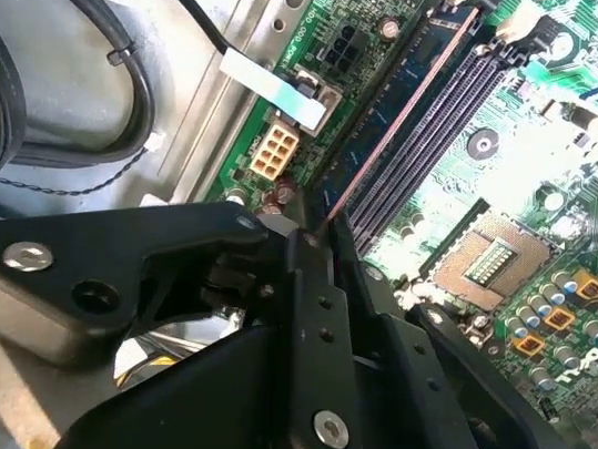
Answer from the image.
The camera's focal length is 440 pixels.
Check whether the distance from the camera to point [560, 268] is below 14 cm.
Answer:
No.
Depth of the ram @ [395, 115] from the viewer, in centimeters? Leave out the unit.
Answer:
13.2
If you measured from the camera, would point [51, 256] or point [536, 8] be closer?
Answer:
point [51, 256]
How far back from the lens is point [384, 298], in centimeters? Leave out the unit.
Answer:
11.3
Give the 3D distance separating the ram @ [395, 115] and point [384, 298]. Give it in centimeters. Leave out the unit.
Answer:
5.6
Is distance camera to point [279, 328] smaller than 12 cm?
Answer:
Yes.
